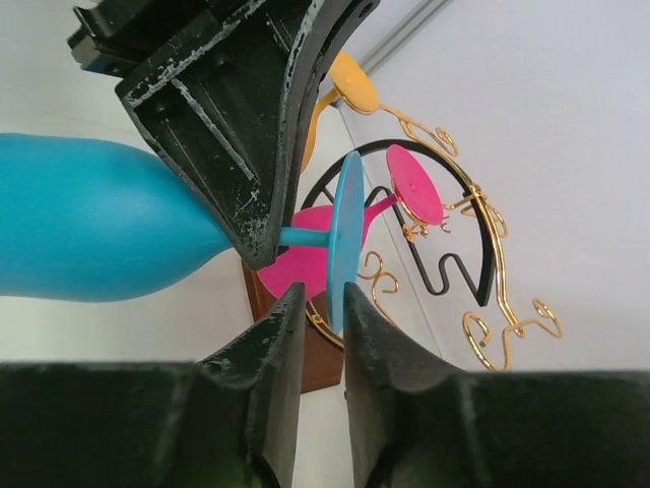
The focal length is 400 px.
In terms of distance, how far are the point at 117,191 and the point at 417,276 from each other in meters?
0.737

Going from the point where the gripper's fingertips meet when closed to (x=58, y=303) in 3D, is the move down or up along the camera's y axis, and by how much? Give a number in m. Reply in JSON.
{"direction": "down", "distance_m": 0.037}

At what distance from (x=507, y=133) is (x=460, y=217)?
174 millimetres

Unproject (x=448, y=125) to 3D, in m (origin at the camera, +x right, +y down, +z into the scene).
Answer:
(0.244, -0.240, 0.805)

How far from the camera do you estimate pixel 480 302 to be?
0.378 meters

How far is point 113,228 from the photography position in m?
0.156

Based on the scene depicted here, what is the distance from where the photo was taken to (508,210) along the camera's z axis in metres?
0.723

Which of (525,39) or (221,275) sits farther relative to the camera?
(525,39)

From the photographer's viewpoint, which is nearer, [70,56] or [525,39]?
[70,56]

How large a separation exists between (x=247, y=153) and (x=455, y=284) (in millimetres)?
704

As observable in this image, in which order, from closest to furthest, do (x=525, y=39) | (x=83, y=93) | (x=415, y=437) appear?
(x=415, y=437)
(x=83, y=93)
(x=525, y=39)

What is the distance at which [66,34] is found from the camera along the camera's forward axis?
49.3cm

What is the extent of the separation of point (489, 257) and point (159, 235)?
1.003 ft

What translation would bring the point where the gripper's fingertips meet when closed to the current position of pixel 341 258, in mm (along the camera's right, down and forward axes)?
(8, -11, 19)

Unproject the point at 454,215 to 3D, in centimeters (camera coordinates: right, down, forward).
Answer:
(25.2, -5.8, 79.2)

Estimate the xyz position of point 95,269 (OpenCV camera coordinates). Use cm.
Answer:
(-9.5, 1.1, 16.1)

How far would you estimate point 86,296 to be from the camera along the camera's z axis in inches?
6.78

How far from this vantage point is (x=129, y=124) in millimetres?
498

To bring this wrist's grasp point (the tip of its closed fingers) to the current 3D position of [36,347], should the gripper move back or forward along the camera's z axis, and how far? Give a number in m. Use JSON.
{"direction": "forward", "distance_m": 0.177}

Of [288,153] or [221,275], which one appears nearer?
[288,153]

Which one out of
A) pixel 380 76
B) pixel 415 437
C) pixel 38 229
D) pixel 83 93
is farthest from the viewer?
pixel 380 76

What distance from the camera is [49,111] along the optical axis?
1.411 ft

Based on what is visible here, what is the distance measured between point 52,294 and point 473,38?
0.840 meters

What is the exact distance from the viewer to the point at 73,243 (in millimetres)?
155

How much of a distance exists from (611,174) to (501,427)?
74.0 cm

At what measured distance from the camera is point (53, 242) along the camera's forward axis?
0.505ft

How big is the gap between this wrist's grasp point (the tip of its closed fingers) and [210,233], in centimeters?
5.6
